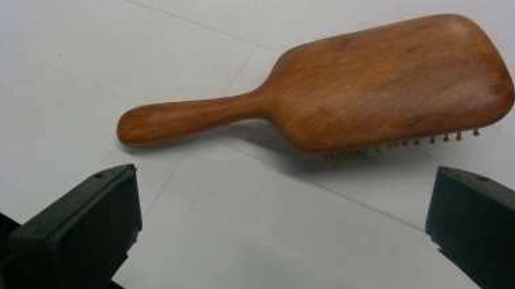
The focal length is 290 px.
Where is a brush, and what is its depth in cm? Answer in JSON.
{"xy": [346, 85], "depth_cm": 16.9}
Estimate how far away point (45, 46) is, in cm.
25.1
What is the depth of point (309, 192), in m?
0.191
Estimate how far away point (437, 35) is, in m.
0.169
